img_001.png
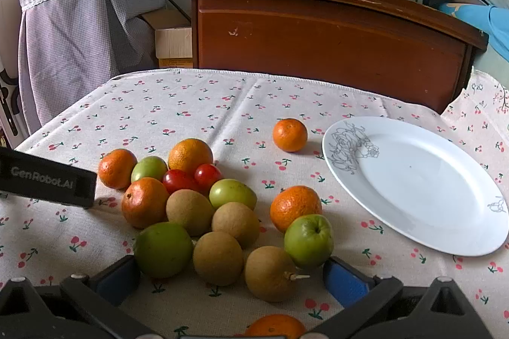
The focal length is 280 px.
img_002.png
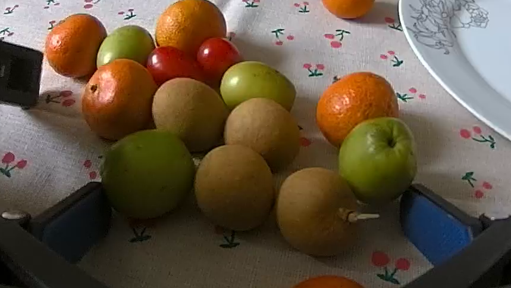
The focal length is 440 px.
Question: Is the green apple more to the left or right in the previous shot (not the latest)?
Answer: left

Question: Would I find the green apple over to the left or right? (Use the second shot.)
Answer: left

